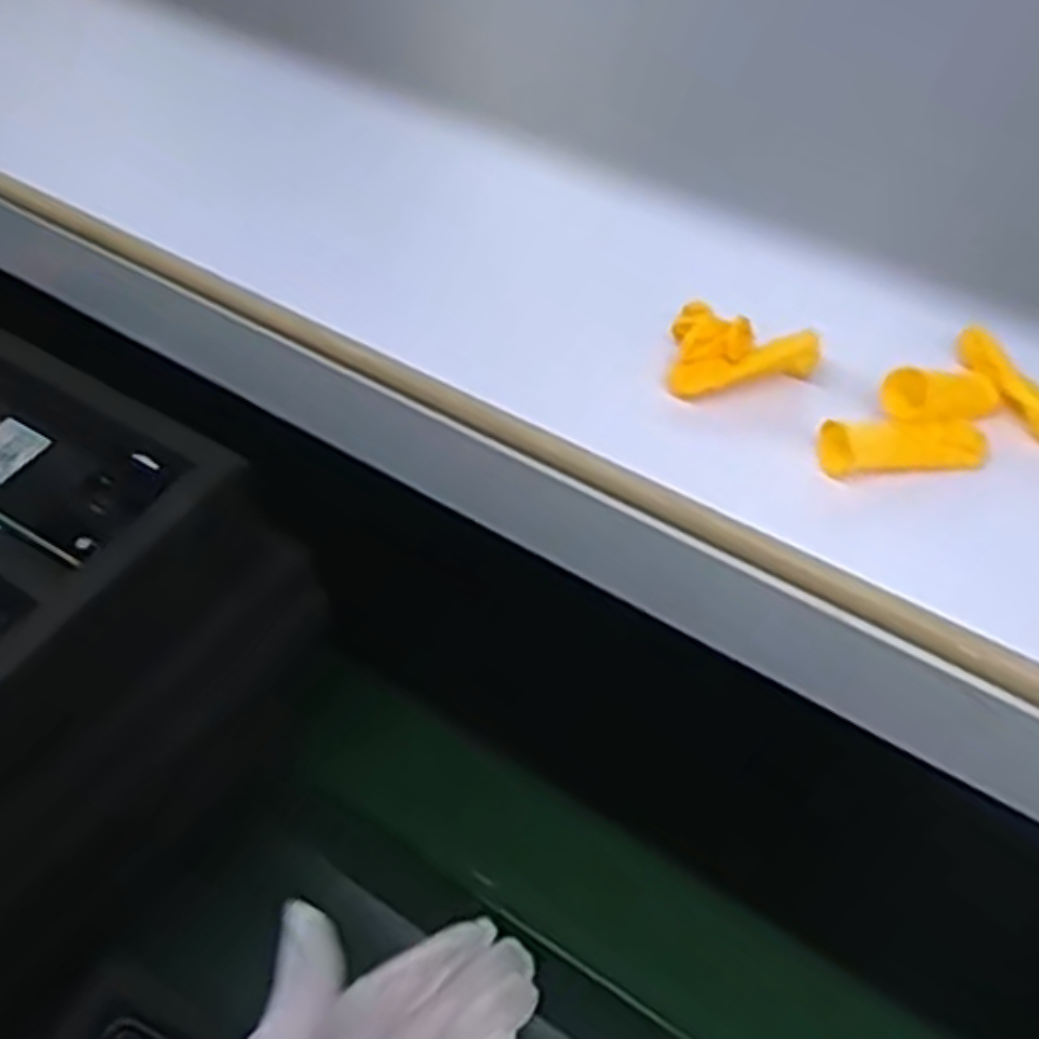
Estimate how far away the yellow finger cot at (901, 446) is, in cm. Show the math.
Endpoints: (815, 449), (988, 449)
Real size ≈ 6.3 cm
Size in the image = 988 - 815 = 173 px
Focal length ≈ 1190 px
Distance = focal length × real size / size in the image = 1190 × 6.3 / 173 = 43.3 cm
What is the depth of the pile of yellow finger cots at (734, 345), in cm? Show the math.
Endpoints: (672, 338), (821, 354)
Real size ≈ 5.8 cm
Size in the image = √((821 - 672)² + (354 - 338)²) = 150 px
Distance = focal length × real size / size in the image = 1190 × 5.8 / 150 = 46.0 cm
